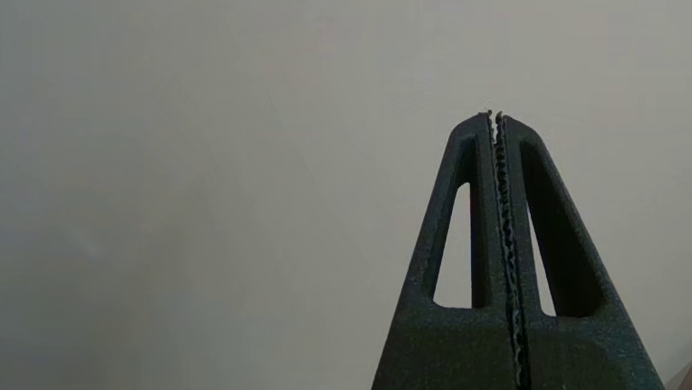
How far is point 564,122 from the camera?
45.8 centimetres

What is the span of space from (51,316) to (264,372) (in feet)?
0.811

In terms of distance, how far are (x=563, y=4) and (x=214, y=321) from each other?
1.670 ft

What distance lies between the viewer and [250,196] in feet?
1.826

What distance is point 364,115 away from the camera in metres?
0.479

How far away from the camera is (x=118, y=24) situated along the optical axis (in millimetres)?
452

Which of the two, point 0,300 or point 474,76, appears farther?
point 0,300

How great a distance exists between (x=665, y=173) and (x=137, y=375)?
2.189ft

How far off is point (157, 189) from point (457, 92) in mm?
290

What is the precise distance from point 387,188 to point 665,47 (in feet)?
0.851

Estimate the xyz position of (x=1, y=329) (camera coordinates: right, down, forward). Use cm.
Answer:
(-38.8, 15.2, 74.2)

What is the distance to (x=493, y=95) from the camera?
450mm

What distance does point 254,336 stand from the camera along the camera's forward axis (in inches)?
28.03

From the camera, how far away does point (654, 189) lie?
0.492 m

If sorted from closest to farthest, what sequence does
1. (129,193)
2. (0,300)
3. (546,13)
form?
(546,13) → (129,193) → (0,300)

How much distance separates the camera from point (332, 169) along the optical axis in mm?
522

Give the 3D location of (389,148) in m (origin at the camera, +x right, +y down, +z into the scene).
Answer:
(0.038, -0.040, 0.499)

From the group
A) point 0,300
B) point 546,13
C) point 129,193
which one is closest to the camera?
point 546,13

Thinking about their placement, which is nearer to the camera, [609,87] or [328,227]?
[609,87]

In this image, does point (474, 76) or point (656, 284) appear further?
point (656, 284)

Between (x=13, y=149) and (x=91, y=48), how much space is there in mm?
141

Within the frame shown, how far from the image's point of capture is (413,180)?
520 mm

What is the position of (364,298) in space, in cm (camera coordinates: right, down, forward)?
(2.3, 11.2, 64.2)
